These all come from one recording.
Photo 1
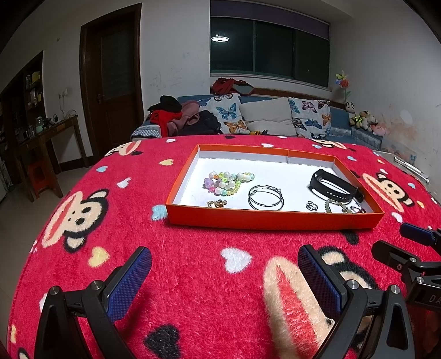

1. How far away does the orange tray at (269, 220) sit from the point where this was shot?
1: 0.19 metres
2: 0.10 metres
1
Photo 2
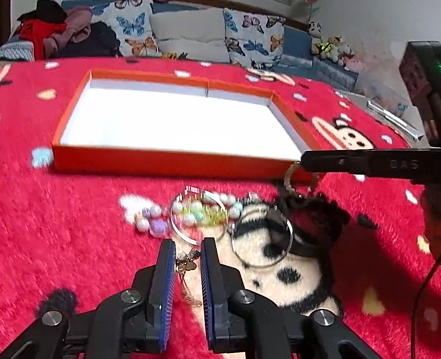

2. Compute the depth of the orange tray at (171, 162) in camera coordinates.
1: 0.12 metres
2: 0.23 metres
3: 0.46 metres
2
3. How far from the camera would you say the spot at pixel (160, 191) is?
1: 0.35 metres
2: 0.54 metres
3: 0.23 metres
3
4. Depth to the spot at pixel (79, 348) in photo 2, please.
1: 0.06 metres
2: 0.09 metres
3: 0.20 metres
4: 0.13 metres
1
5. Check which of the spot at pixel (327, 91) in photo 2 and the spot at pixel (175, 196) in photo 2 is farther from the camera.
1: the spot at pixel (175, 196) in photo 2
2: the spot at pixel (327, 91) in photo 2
2
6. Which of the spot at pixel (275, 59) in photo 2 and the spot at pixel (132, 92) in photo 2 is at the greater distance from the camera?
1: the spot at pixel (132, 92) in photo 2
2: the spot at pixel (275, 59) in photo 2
2
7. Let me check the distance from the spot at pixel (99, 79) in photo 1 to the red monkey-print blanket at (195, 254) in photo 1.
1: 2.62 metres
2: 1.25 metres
1
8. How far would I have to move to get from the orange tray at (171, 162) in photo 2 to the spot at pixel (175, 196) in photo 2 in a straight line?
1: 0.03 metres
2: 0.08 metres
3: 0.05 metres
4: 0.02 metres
1
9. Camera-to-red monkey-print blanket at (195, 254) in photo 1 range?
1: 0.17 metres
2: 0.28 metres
1
